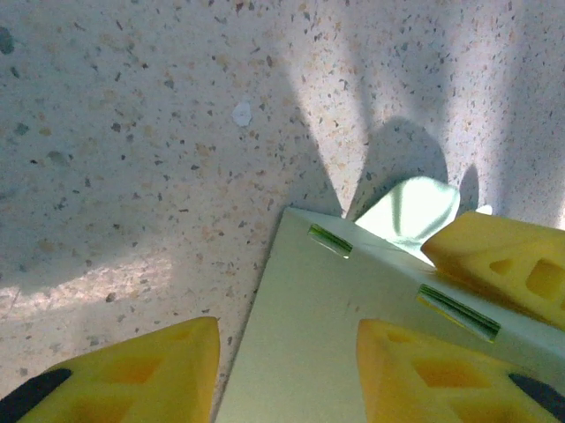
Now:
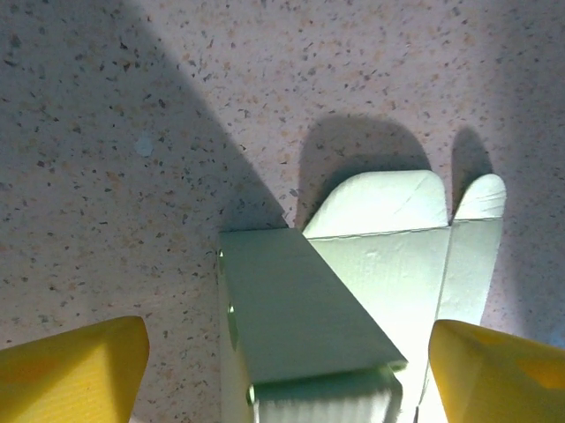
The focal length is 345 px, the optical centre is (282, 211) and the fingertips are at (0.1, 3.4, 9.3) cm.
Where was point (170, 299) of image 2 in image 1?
[241, 299]
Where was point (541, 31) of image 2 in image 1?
[551, 37]
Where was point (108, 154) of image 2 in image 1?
[201, 120]
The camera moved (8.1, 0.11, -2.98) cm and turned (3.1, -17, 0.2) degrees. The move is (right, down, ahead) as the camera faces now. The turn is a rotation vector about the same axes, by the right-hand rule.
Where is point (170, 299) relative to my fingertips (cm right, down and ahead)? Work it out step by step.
Same point in image 1: (241, 299)
Lens distortion: small
With the camera's turn undone = (241, 299) rotated by (-3.1, 17, -0.2) degrees = (345, 320)
Parallax in x = 345 - 170 = 175 px
Pixels from centre = 345 - 282 = 63 px
Depth = (focal length × move right - pixels from centre × move ahead) / parallax = (345 × 8.1 - 63 × (-2.98)) / 175 = (2794.5 - (-187.74)) / 175 = 2982.24 / 175 = 17.0 cm
Right of the camera = (x - centre x) × depth / focal length = (170 - 282) × 17.0 / 345 = -5.5 cm
Down from the camera = (y - centre y) × depth / focal length = (299 - 211) × 17.0 / 345 = 4.3 cm
From the fingertips = (right, down, depth) - fingertips = (-5.5, 4.3, 17.0) - (0.1, 3.4, 9.3) = (-5.6, 0.9, 7.7) cm
Between the fingers? no
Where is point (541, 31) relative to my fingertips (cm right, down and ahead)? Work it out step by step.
Same point in image 1: (551, 37)
Lens distortion: small
With the camera's turn undone = (551, 37) rotated by (-3.1, 17, -0.2) degrees = (758, 1)
Parallax in x = 758 - 541 = 217 px
Pixels from centre = 758 - 282 = 476 px
Depth = (focal length × move right - pixels from centre × move ahead) / parallax = (345 × 8.1 - 476 × (-2.98)) / 217 = (2794.5 - (-1418.48)) / 217 = 4212.98 / 217 = 19.4 cm
Right of the camera ≈ 14.8 cm
Down from the camera ≈ -10.3 cm
From the fingertips = (right, down, depth) - fingertips = (14.8, -10.3, 19.4) - (0.1, 3.4, 9.3) = (14.7, -13.7, 10.1) cm
Between the fingers? no
